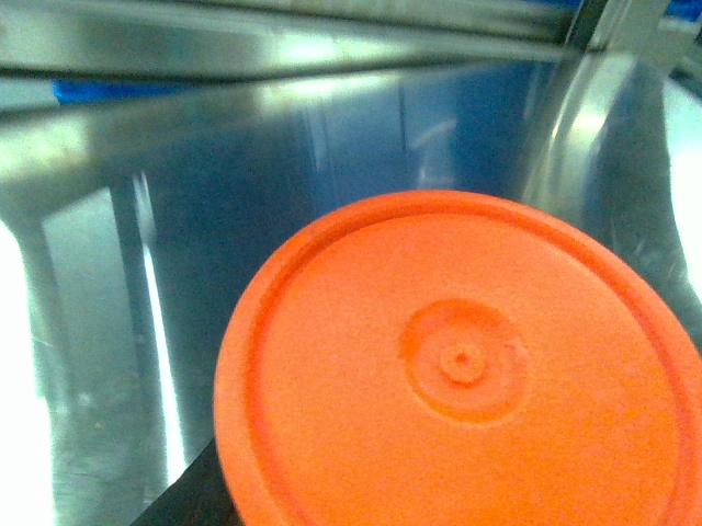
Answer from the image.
Q1. Tell me the distance between the camera and the capacitor at 460,367. Measure in inches. Format: JSON
A1. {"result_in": 2.6}

Q2. distance camera point 332,273
Measure in inches. Format: JSON
A2. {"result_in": 2.7}

Q3. How far away from the viewer does point 588,266 sit in inches? Format: JSON
A3. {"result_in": 2.7}

Q4. What distance is point 314,281 from the camera at in inches? Format: JSON
A4. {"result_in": 2.6}

Q5. Camera distance of point 370,210 in inches? Format: JSON
A5. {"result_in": 2.8}

Q6. Is point 548,251 less than 2 inches out from the lens? Format: JSON
A6. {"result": false}

Q7. Looking at this photo, what's the depth of point 338,319 in inches? Format: JSON
A7. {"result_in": 2.6}

